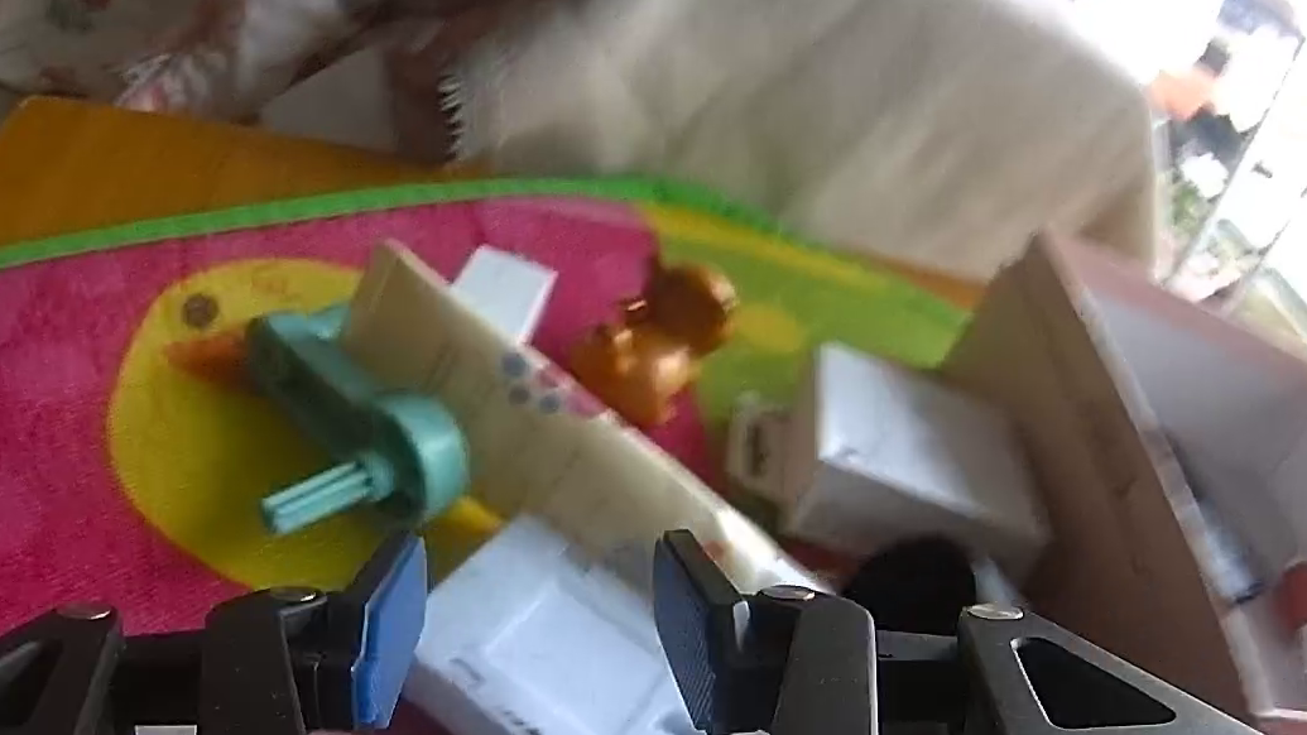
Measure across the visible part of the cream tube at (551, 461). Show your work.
True span ≈ 3.1 cm
Edges: (509, 516), (598, 403)
Span in pixels = √((598 - 509)² + (516 - 403)²) = 144 px
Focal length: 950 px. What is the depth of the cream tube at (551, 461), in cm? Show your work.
Distance = focal length · true span / span in pixels = 950 · 3.1 / 144 = 20.5 cm
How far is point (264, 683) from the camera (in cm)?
8.0
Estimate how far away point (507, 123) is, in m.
0.335
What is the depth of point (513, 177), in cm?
34.8
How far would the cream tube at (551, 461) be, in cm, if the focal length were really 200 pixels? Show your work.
Distance = focal length · true span / span in pixels = 200 · 3.1 / 144 = 4.3 cm
